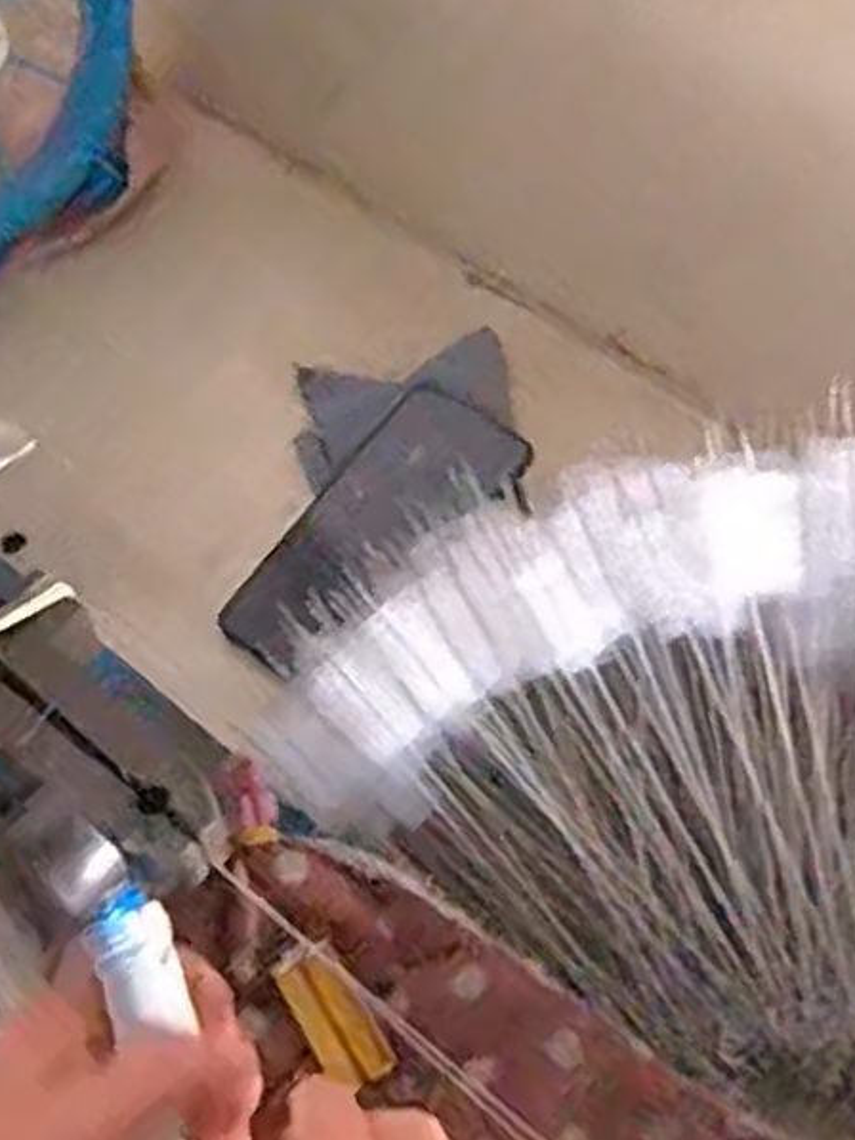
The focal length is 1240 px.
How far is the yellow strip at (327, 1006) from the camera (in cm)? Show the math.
Endpoints: (293, 948), (373, 1087)
True size: about 5.6 cm
Size in pixels = sqrt((373 - 293)^2 + (1087 - 948)^2) = 160 px
Distance = focal length * true size / size in pixels = 1240 * 5.6 / 160 = 43.4 cm
